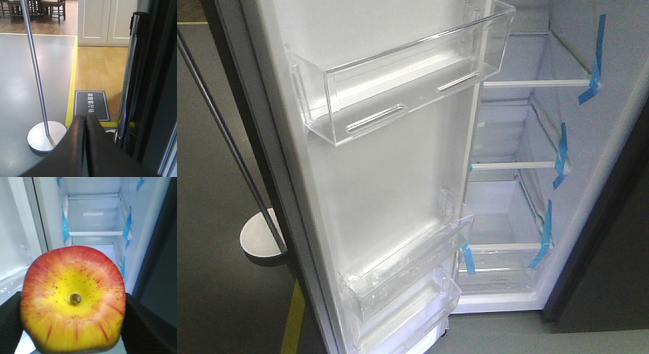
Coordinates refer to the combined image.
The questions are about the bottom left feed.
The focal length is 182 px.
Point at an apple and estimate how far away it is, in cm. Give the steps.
Pixel: (73, 298)
Edges: (21, 299), (125, 299)
Size in the image = 125 - 21 = 104 px
Actual size: about 5.6 cm
Depth = focal length * actual size / size in the image = 182 * 5.6 / 104 = 9.8 cm
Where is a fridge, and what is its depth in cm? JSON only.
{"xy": [93, 217], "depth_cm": 110.9}
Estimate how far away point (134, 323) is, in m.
0.09
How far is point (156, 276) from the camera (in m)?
0.67
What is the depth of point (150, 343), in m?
0.07
